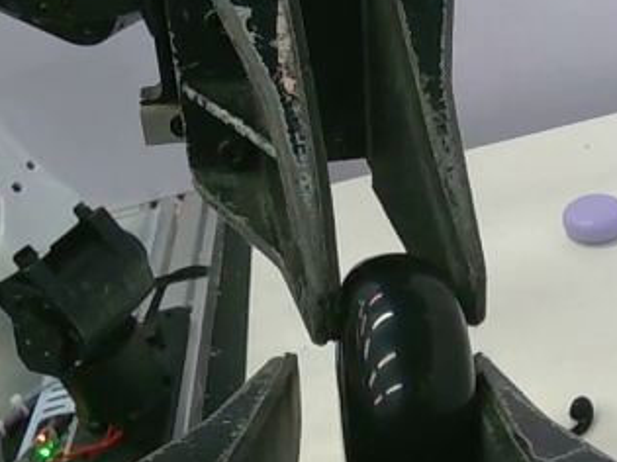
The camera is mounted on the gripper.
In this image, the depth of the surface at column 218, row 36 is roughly seven inches.
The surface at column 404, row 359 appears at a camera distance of four inches.
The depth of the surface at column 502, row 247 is twenty-three inches.
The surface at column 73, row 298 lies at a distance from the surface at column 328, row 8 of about thirteen inches.
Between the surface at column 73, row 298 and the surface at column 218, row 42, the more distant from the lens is the surface at column 73, row 298.
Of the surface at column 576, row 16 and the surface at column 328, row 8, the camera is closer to the surface at column 328, row 8.
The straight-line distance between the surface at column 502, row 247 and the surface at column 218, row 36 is eighteen inches.
